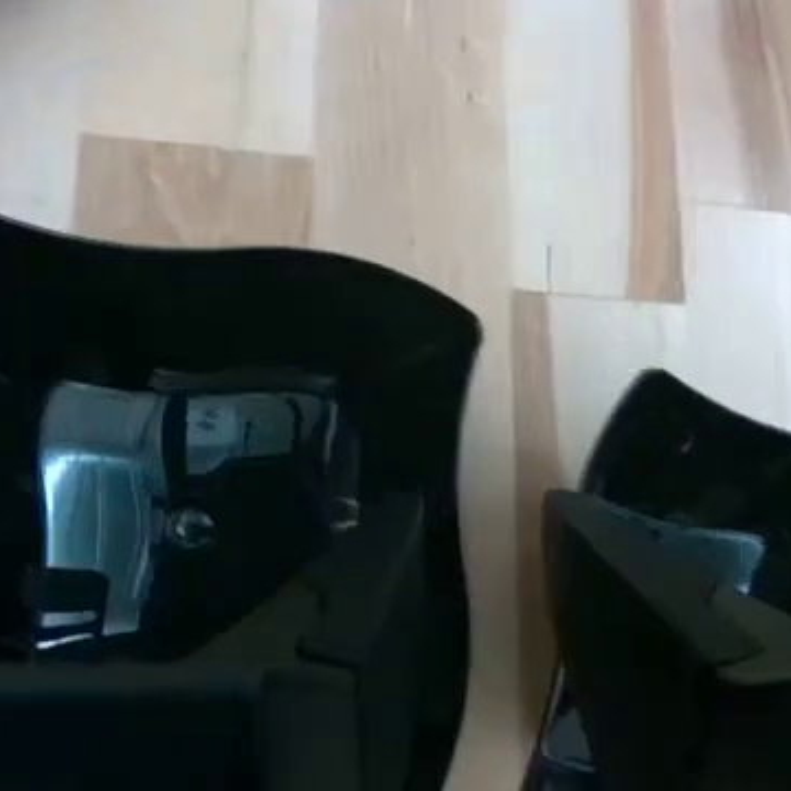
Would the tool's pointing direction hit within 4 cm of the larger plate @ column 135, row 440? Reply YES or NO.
NO

